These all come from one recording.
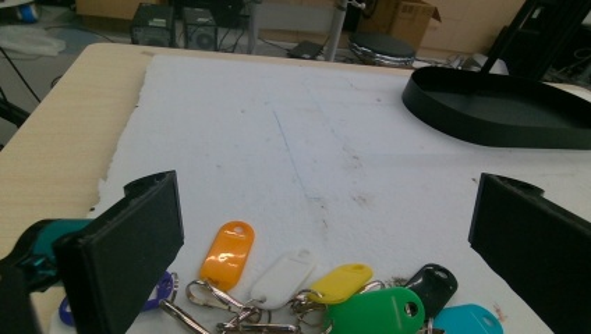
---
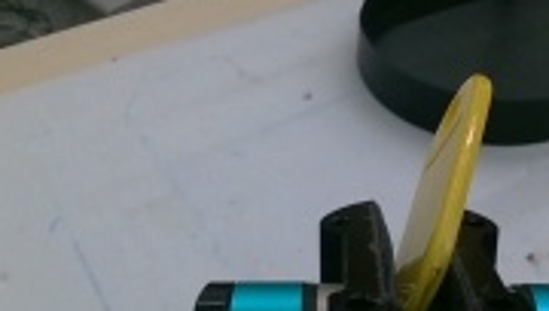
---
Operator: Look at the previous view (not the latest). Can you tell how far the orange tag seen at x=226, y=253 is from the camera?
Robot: Roughly 0.171 m.
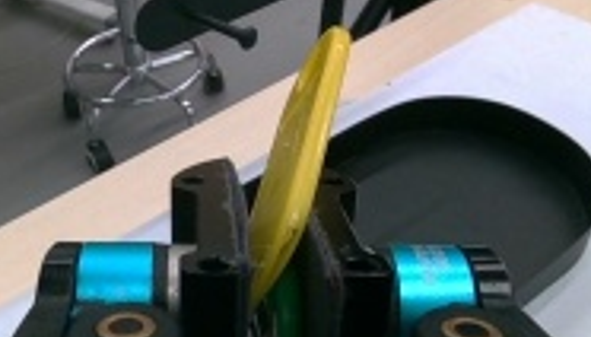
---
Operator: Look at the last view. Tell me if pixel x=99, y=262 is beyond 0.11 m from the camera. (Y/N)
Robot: N.
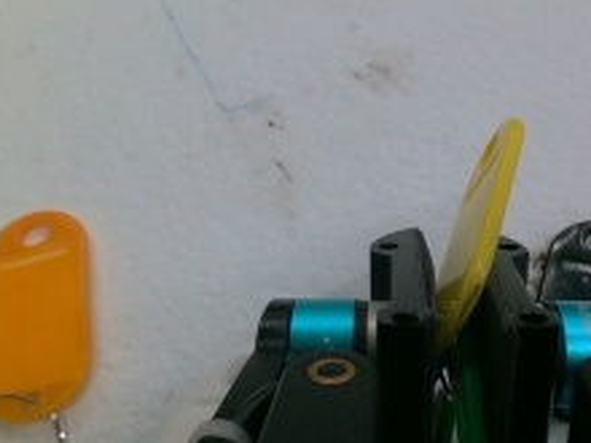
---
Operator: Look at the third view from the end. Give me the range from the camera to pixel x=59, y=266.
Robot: About 0.298 m.
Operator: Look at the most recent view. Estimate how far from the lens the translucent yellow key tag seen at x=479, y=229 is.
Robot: The translucent yellow key tag seen at x=479, y=229 sits about 0.091 m away.
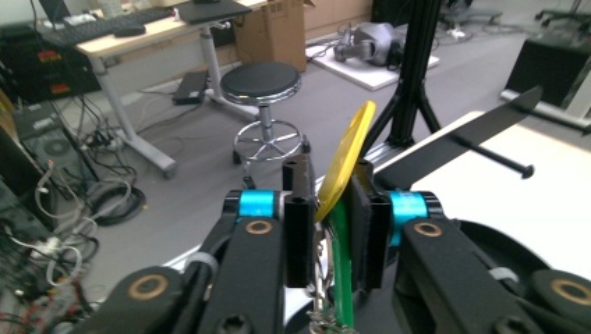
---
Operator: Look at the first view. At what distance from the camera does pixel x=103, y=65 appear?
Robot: Close to 0.368 m.
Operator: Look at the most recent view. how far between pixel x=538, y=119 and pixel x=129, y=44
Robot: Around 2.059 m, point to point.
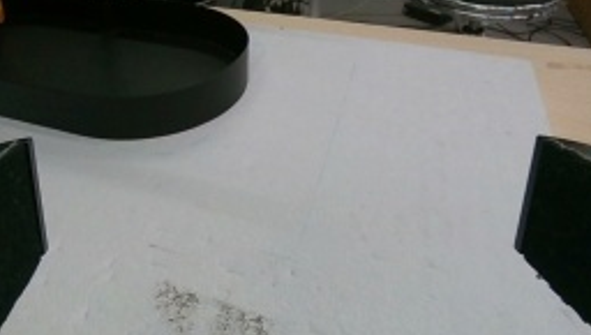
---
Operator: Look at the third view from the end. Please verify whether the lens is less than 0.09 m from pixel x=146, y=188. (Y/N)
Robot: N.
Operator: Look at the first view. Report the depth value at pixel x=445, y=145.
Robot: I'd estimate 0.324 m.
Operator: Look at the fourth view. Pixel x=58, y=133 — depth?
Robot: Looks like 0.159 m.
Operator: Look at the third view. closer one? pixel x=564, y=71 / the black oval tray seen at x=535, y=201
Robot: Should be the black oval tray seen at x=535, y=201.
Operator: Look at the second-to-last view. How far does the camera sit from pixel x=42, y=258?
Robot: Looks like 1.093 m.
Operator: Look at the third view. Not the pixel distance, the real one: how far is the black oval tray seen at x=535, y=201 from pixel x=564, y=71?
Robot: Straight line: 0.163 m.
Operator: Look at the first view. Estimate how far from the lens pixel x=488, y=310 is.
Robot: It's 0.168 m away.
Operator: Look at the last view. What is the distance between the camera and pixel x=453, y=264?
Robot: I'd estimate 0.233 m.
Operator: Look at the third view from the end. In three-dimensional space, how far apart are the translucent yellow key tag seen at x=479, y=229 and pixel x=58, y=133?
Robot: approx 0.114 m
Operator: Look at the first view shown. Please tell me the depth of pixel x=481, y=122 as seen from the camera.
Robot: 0.322 m or so.
